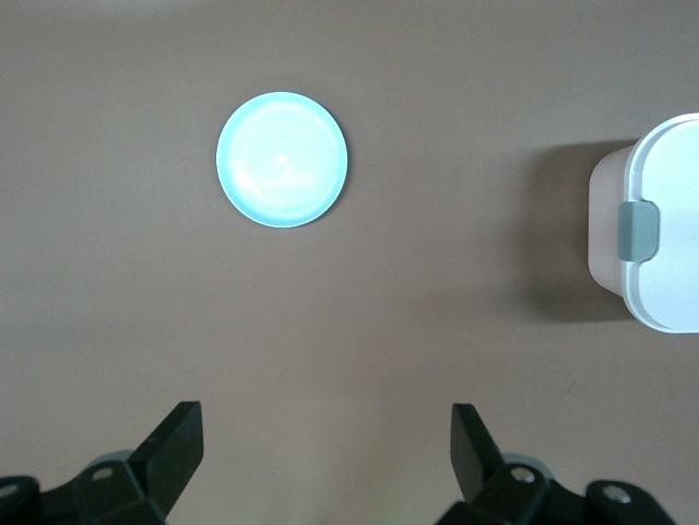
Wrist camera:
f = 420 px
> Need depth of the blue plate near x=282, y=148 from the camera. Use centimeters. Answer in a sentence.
The depth of the blue plate near x=282, y=148 is 60.2 centimeters.
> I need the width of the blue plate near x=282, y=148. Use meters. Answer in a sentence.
The breadth of the blue plate near x=282, y=148 is about 0.185 meters.
